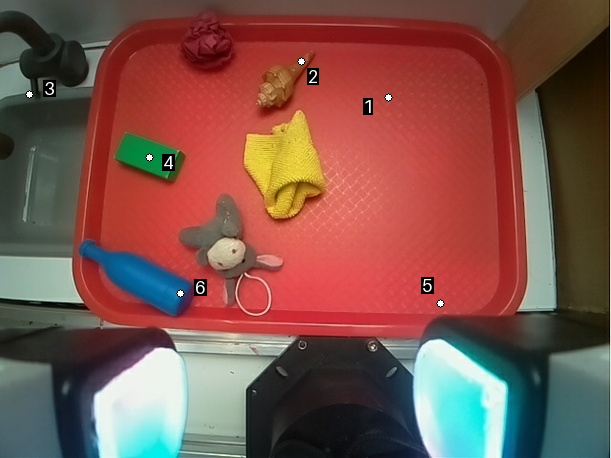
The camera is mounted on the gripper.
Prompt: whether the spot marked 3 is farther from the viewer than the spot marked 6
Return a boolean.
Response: True

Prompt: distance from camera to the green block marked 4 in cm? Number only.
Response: 28.9

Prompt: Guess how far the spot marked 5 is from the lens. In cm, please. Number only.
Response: 28.1

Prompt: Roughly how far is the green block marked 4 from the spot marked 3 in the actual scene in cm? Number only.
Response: 19.1

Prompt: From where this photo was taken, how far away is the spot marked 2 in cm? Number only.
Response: 30.2

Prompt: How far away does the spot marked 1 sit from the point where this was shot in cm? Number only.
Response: 30.2

